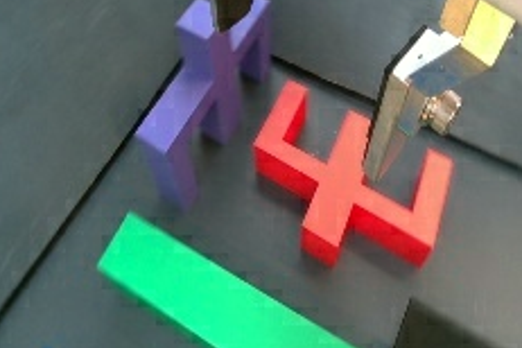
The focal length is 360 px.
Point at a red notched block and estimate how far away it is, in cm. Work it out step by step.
Pixel: (337, 193)
Edges: (253, 145), (436, 234)
Size in the image = sqrt((436 - 253)^2 + (234 - 145)^2) = 203 px
Physical size ≈ 15.5 cm
Distance from the camera = focal length * physical size / size in the image = 360 * 15.5 / 203 = 27.5 cm
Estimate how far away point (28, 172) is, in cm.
28.6
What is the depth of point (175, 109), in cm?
27.8
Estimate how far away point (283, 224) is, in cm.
30.5
